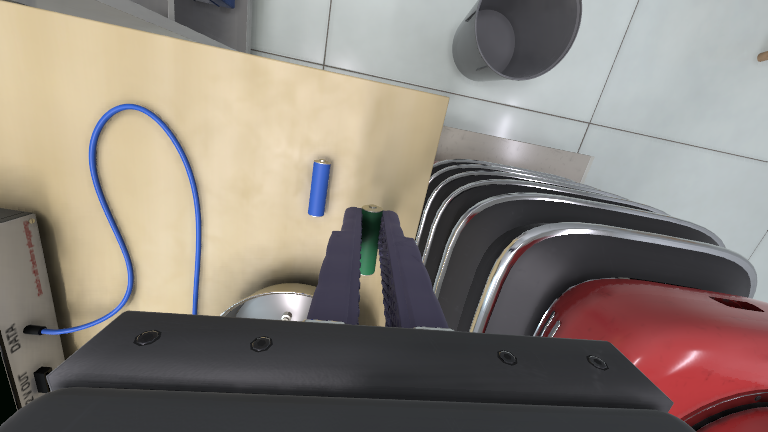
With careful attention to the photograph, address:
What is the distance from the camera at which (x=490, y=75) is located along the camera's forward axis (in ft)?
2.461

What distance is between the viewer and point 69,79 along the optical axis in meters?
0.227

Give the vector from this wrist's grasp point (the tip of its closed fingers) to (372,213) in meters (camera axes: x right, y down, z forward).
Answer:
(0.002, -0.008, -0.016)

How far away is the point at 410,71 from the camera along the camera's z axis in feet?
3.018

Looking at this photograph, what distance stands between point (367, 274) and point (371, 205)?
0.162ft

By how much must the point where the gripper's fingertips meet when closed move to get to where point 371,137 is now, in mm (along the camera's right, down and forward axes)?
(-1, -74, 45)

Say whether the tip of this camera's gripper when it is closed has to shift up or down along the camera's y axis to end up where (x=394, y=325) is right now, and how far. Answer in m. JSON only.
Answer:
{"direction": "down", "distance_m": 0.033}

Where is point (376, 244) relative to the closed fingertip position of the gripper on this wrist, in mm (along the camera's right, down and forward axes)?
(5, 13, -6)

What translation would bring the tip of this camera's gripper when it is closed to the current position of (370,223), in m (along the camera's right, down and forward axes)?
(0.001, -0.001, -0.014)

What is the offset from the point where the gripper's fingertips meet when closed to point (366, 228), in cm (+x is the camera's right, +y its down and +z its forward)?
(-0.2, 0.2, -1.2)

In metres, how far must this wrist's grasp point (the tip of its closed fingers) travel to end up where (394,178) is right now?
0.073

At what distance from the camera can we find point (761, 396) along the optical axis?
0.837 ft

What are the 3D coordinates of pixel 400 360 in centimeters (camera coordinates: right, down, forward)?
(0.4, 3.3, 6.7)

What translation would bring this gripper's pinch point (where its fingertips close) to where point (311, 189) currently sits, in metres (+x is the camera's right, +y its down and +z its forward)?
(-0.053, -0.029, 0.046)

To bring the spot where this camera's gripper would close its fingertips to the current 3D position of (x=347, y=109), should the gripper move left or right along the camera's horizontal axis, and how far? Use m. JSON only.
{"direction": "left", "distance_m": 0.021}

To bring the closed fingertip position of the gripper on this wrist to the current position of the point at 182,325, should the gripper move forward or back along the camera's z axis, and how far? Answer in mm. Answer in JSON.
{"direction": "back", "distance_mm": 139}

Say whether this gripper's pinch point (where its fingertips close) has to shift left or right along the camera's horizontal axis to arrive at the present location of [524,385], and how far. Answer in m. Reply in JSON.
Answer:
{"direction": "right", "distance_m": 0.041}

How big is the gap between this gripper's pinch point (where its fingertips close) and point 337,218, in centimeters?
7.6
